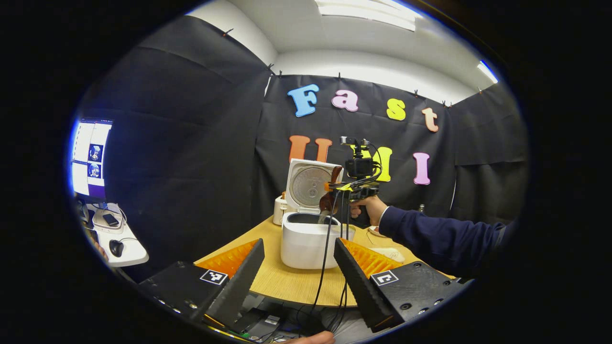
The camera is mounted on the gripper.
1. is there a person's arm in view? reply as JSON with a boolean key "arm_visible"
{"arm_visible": true}
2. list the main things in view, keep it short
rice cooker, wooden table, colourful letters, black curtains, person's arm, gripper jaws, screen, mouse
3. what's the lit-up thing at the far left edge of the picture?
It's a lit screen, likely a computer monitor.
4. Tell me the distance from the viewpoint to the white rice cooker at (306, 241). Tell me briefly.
36.6 centimeters or so.
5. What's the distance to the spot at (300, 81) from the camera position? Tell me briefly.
Somewhere near 113.7 centimeters.
